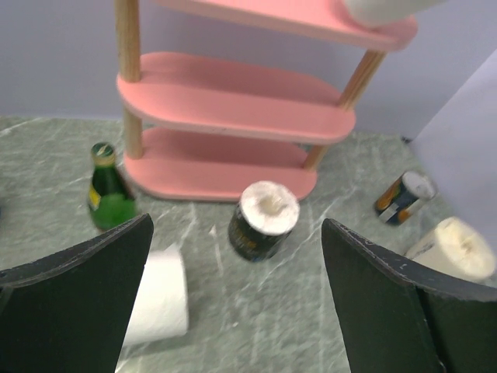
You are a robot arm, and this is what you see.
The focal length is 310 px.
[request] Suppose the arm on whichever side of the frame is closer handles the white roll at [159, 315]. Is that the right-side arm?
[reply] no
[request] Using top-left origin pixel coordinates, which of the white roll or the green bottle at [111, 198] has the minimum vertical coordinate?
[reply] the green bottle
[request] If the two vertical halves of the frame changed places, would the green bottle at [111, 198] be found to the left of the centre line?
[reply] no
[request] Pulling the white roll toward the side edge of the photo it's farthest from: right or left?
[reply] right
